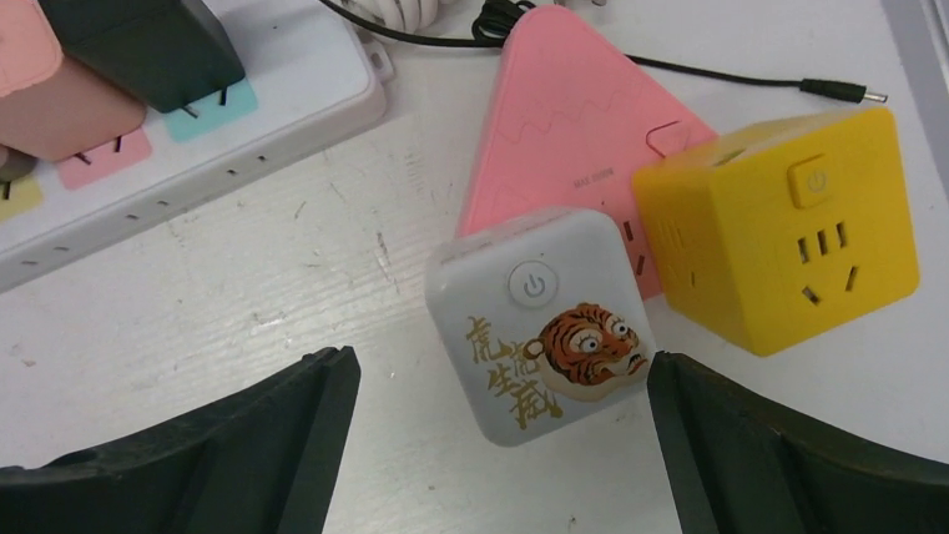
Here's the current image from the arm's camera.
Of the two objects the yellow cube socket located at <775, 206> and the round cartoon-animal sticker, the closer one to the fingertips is the round cartoon-animal sticker.
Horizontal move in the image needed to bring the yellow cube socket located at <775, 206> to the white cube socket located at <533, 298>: left.
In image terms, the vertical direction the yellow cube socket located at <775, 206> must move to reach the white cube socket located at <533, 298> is down.
